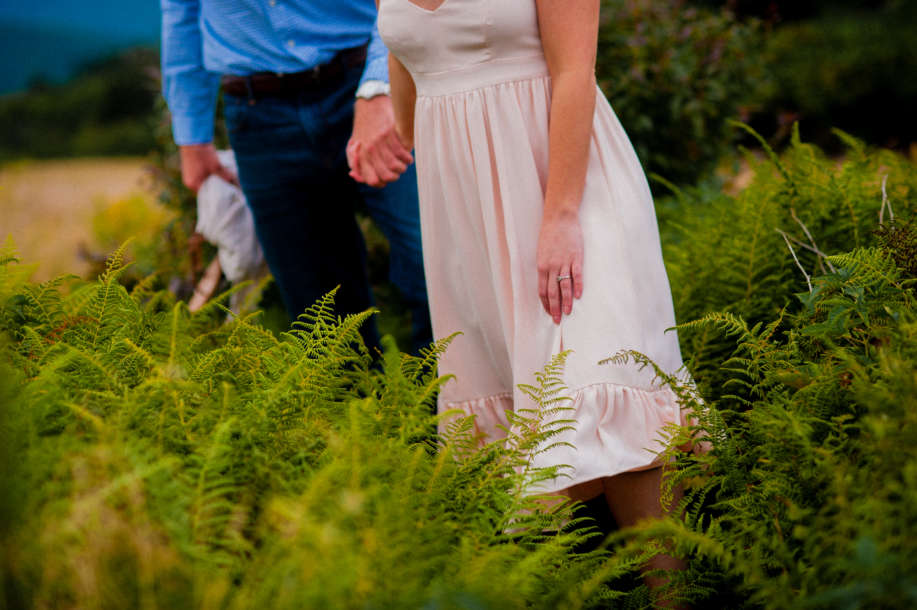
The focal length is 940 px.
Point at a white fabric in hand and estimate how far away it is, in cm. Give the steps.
Position in the image: (229, 224)
Endpoints: (216, 151), (244, 280)
Size in the image = √((244 − 216)² + (280 − 151)²) = 132 px
True size ≈ 36.9 cm
Depth = focal length × true size ÷ size in the image = 940 × 36.9 ÷ 132 = 262.8 cm
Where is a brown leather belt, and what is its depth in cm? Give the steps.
Position in the image: (293, 79)
Endpoints: (223, 90), (365, 59)
Size in the image = √((365 − 223)² + (90 − 59)²) = 145 px
True size ≈ 31.7 cm
Depth = focal length × true size ÷ size in the image = 940 × 31.7 ÷ 145 = 205.5 cm
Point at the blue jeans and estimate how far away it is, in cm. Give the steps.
Position in the image: (323, 204)
Endpoints: (260, 97), (414, 350)
Size in the image = √((414 − 260)² + (350 − 97)²) = 296 px
True size ≈ 66.8 cm
Depth = focal length × true size ÷ size in the image = 940 × 66.8 ÷ 296 = 212.1 cm
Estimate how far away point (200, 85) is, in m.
2.272
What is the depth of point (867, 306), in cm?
150.4
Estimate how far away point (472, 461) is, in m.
1.470
